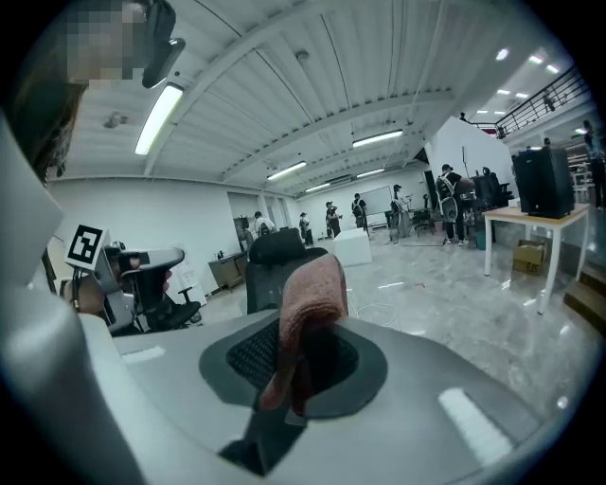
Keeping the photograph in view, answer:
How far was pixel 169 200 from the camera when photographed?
95.87 inches

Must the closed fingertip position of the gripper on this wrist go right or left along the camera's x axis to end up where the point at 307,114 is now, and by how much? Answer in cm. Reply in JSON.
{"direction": "right", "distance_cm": 14.0}

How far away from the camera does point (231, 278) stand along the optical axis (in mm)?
3062

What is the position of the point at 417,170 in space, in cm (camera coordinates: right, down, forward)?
(405.8, -242.8, 384.6)

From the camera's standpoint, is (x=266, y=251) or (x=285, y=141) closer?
(x=266, y=251)

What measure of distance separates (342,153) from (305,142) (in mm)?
1523

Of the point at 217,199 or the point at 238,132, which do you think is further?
the point at 217,199

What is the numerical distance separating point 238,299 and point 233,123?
312.8 cm

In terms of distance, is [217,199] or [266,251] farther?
[217,199]

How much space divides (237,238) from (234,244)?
9.15 inches

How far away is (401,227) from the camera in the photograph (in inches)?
150.59

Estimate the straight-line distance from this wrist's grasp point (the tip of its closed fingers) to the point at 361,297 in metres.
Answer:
1.879

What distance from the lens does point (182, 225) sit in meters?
2.652

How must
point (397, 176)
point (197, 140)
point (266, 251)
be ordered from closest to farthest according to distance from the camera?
point (266, 251)
point (197, 140)
point (397, 176)

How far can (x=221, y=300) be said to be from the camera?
257.8 cm

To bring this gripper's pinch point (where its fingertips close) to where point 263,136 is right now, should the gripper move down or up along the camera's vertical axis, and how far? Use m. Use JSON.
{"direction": "up", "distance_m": 2.117}

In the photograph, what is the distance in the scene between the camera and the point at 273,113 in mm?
1874

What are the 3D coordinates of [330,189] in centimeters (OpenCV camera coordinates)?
(119.2, -192.3, 524.1)

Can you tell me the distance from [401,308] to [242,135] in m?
3.565

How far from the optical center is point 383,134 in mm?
2500

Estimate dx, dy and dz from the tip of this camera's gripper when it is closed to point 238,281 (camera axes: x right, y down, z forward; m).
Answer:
(-1.471, 0.947, 3.109)

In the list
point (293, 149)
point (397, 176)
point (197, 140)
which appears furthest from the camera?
point (397, 176)

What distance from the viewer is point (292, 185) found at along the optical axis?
5307 mm

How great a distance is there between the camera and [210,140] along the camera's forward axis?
80.61 inches

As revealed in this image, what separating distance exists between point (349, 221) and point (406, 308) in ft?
14.003

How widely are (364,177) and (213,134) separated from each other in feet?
15.395

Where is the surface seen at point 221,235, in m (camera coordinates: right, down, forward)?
(-2.099, -0.128, 3.550)
